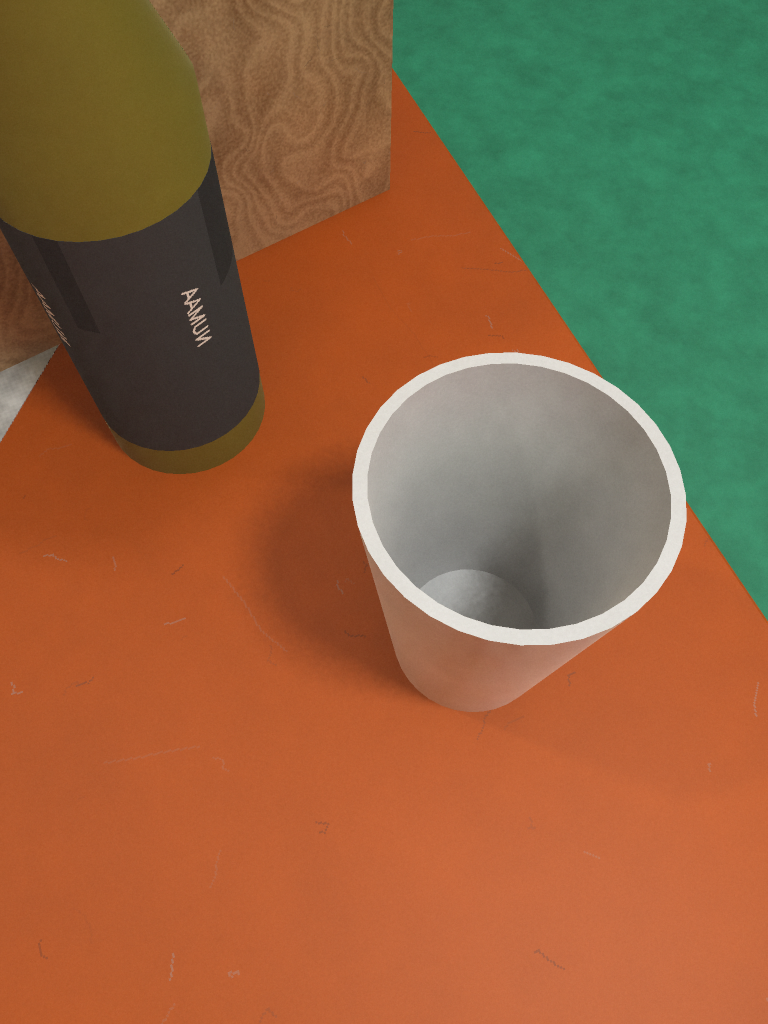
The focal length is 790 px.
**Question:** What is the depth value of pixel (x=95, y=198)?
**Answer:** Approximately 16.7 centimetres.

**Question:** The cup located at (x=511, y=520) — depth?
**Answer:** The depth is 22.1 centimetres.

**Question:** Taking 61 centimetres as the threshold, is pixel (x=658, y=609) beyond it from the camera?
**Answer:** Nope

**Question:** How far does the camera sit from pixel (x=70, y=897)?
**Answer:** The camera is 20.8 centimetres from pixel (x=70, y=897).

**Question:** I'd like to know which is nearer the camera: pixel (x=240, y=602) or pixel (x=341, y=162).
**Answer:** Pixel (x=240, y=602) sits closer.

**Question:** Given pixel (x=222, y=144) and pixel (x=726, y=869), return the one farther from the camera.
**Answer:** Pixel (x=222, y=144).

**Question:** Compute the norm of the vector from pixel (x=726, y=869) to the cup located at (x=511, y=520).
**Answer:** Close to 11.0 centimetres.

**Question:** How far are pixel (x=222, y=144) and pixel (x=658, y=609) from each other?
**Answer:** Best guess: 20.9 centimetres.

